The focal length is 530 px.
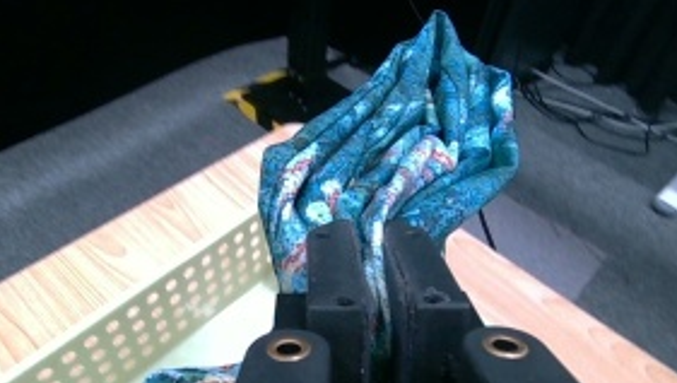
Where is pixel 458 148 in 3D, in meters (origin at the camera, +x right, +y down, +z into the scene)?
(0.034, -0.012, 0.151)

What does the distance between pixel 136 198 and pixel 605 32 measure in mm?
1731

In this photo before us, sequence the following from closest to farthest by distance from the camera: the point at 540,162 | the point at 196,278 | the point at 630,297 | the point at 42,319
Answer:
the point at 196,278, the point at 42,319, the point at 630,297, the point at 540,162

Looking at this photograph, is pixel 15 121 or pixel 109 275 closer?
pixel 109 275

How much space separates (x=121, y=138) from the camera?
1430 millimetres

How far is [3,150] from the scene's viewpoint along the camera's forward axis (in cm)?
124.6

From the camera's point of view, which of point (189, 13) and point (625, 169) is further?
point (625, 169)

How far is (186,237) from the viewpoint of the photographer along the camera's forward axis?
1.487 feet

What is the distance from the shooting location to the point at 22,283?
0.40m

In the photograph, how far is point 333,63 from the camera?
190.0 cm

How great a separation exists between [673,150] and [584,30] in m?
0.55

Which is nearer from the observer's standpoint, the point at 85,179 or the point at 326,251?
the point at 326,251

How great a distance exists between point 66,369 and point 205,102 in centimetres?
137.4

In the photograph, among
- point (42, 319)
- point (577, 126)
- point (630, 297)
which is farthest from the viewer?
point (577, 126)

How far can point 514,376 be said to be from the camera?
0.06m

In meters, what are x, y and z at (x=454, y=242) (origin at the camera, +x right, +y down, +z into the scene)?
(0.106, 0.047, 0.487)

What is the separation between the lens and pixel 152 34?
4.494 feet

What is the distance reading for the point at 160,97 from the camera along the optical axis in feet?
5.17

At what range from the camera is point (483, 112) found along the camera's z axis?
0.540ft

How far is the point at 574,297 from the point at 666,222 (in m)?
0.45

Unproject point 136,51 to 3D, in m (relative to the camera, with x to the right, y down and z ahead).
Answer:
(-0.525, -0.361, 1.358)

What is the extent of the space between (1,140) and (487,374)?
141.0 centimetres

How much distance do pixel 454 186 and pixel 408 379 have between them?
72 millimetres
